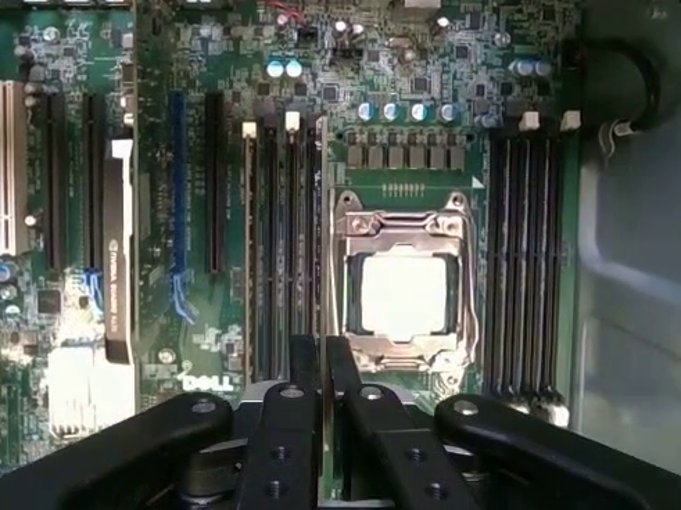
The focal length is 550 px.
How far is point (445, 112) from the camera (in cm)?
27.1
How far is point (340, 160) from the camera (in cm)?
27.8
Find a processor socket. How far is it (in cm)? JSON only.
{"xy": [404, 268], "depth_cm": 27.5}
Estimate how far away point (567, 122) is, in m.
0.26
